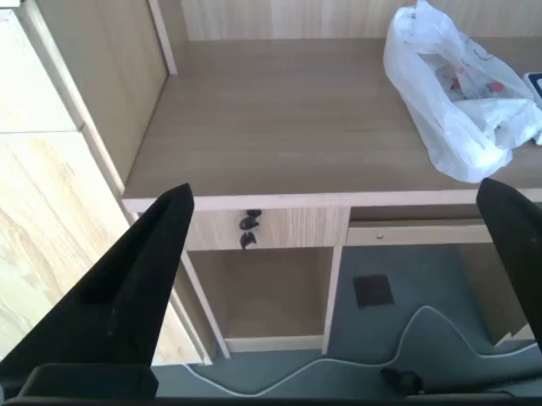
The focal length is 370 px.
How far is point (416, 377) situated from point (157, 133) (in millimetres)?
773

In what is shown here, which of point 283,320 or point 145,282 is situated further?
point 283,320

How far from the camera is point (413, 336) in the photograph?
91.1 cm

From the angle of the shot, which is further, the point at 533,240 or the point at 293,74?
the point at 293,74

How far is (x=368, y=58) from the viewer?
655 mm

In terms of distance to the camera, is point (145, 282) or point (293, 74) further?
point (293, 74)

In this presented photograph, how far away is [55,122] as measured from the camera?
38.4 centimetres

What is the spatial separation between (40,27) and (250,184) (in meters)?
0.251

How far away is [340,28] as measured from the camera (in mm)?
690

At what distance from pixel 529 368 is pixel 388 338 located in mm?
345

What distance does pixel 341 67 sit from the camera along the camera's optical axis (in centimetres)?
63.8

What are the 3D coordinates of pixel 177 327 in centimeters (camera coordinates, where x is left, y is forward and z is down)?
(17.5, 71.0, 23.6)

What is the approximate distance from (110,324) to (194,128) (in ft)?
1.607

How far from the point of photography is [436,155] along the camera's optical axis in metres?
0.474

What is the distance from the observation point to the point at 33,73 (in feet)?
1.143

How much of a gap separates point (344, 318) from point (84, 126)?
0.769 metres

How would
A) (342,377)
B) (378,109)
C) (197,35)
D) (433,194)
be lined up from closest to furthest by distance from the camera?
(433,194)
(378,109)
(197,35)
(342,377)

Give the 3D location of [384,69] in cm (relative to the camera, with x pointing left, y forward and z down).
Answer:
(-19.6, 63.2, -23.1)

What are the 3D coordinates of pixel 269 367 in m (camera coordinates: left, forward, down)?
(0.004, 0.885, 0.394)

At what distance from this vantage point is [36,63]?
0.341 metres

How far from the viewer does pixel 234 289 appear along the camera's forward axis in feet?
2.957

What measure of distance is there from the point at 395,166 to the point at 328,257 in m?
0.242

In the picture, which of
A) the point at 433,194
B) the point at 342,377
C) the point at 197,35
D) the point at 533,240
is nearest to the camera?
the point at 533,240
